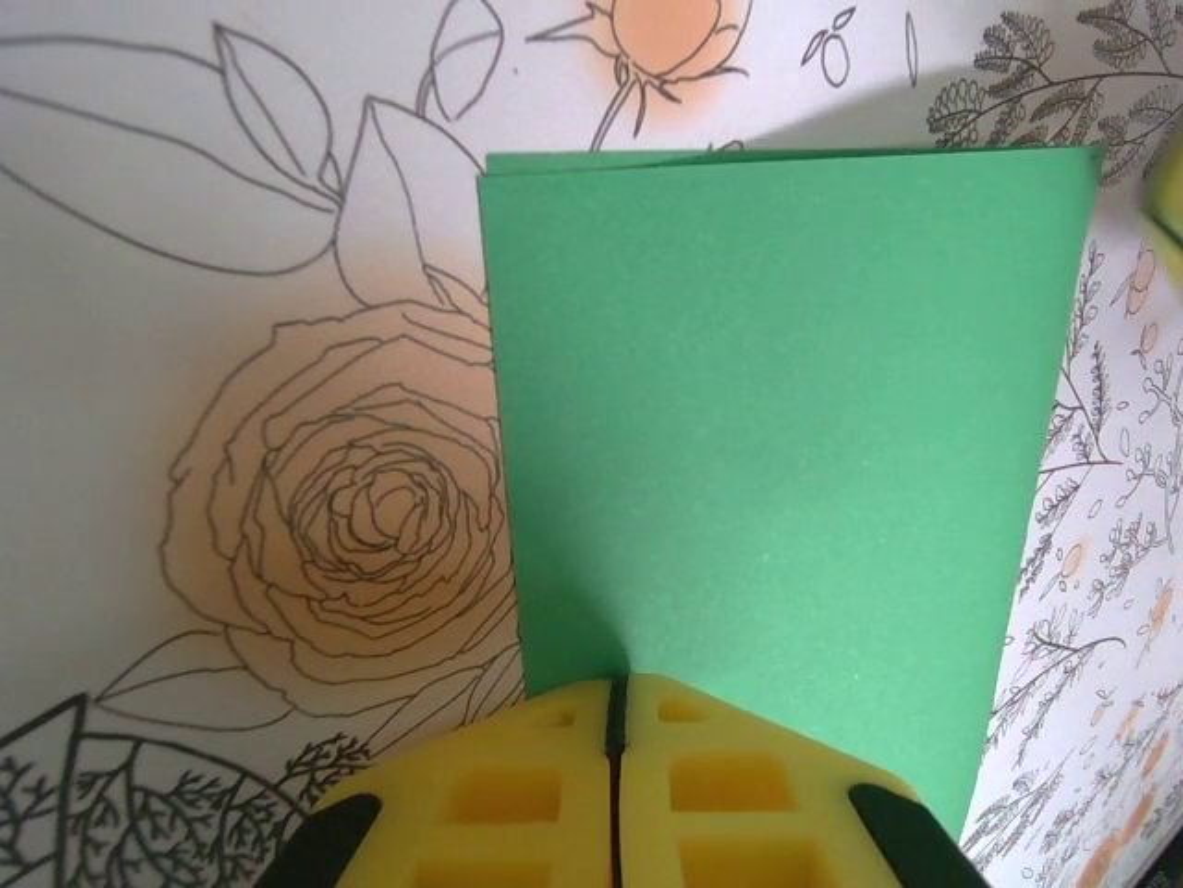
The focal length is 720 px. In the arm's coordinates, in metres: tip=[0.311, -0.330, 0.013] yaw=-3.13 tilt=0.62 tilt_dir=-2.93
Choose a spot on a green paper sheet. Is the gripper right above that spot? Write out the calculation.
Green paper sheet: pixel (779, 370)
Where the gripper would land: (611, 708)
Offset right in the picture ≈ 0.025 m
Offset up in the picture ≈ 0.042 m
Picture right, in the arm's axes = (cos(yaw), sin(yaw)) = (cos(-3.13), sin(-3.13)) = (-1.000, -0.012)
Picture up, in the arm's axes = (-sin(yaw), cos(yaw)) = (0.012, -1.000)
Move = offset right × picture right + offset up × picture up = 0.025 × (-1.000, -0.012) + 0.042 × (0.012, -1.000) = (-0.024, -0.042) m
Goal = tip + move = (0.311, -0.330) + (-0.024, -0.042) = (0.287, -0.372) m
Distance to move = √((-0.024)² + (-0.042)²) = 0.048 m
Lined up (within 0.02 m)? 0.048 ≥ 0.02, so no
